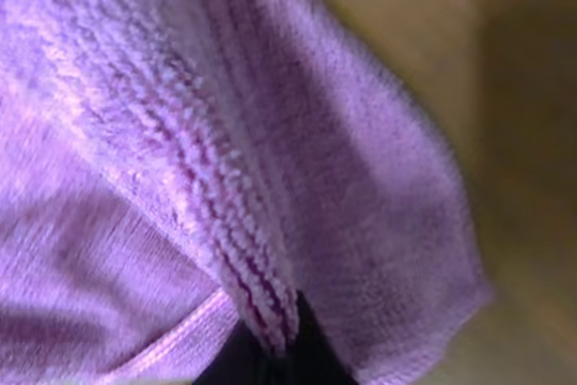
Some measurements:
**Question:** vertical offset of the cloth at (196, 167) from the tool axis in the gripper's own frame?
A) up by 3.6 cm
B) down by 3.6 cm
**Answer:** A)

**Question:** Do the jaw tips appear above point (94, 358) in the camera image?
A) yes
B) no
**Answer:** A)

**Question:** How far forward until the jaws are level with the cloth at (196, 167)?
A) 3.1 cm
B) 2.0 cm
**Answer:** B)

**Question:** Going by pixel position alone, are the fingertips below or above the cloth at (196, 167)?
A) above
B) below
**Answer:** B)

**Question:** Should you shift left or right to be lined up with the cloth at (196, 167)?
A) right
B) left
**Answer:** B)

